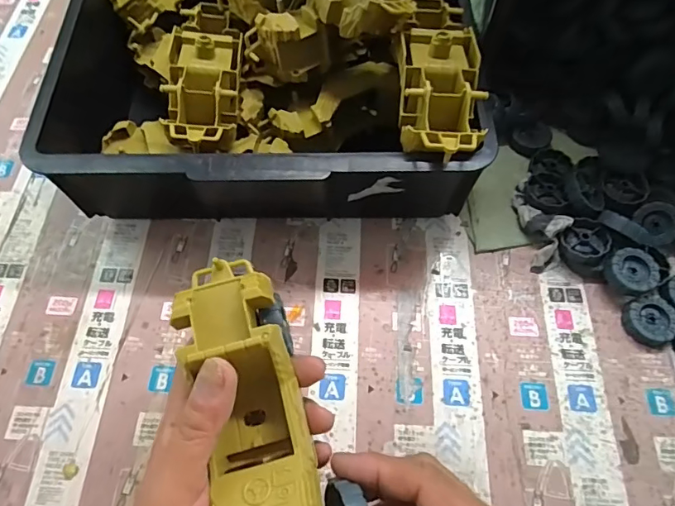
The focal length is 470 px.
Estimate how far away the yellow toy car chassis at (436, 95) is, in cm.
34.1
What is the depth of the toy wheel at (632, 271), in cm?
38.8
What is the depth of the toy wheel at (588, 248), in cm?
40.0
